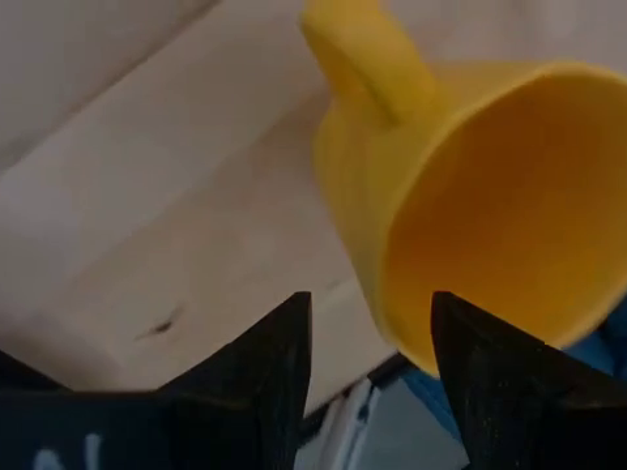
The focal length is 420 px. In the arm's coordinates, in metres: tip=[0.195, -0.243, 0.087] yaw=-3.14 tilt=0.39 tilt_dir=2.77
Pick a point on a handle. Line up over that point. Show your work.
Handle: pixel (375, 69)
Where the gripper would land: (377, 313)
Error right in the image ≈ 0.002 m
Error up in the image ≈ 0.058 m
Image right, in the arm's axes = (cos(yaw), sin(yaw)) = (cos(-3.14), sin(-3.14)) = (-1.000, -0.002)
Image up, in the arm's axes = (-sin(yaw), cos(yaw)) = (0.002, -1.000)
Move = error right × image right + error up × image up = 0.002 × (-1.000, -0.002) + 0.058 × (0.002, -1.000) = (-0.002, -0.058) m
Goal = tip + move = (0.195, -0.243) + (-0.002, -0.058) = (0.193, -0.301) m
Length of the move = √((-0.002)² + (-0.058)²) = 0.058 m
Lined up already (within 0.02 m)? 0.058 ≥ 0.02, so no
